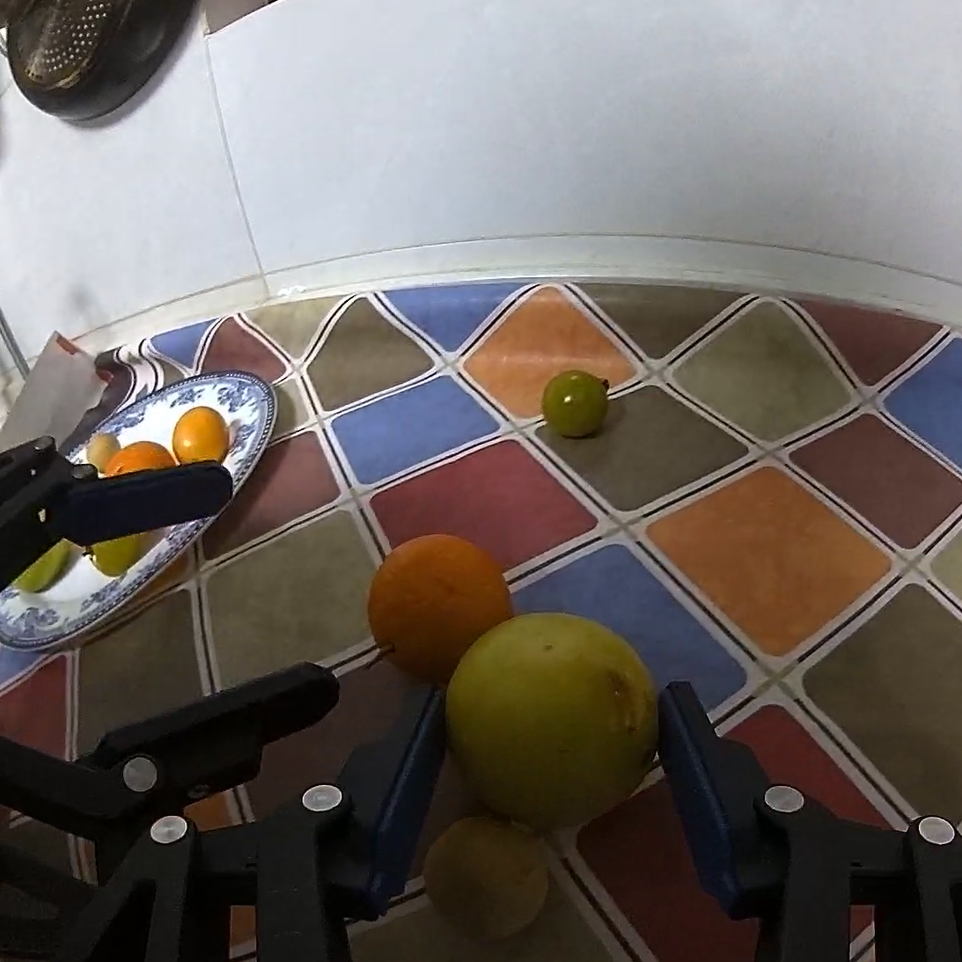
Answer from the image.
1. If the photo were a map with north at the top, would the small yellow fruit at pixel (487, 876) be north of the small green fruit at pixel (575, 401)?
no
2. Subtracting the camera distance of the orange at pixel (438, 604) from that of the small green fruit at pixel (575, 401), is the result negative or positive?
positive
